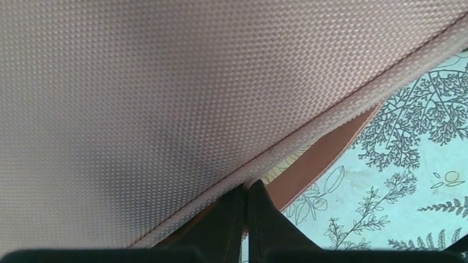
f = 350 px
Prompt: Camera distance of the kit near [152, 87]? Use meters.
Response: ~0.103 m

Prompt: Do we move right or left to line up with the kit near [152, 87]?
Response: Left

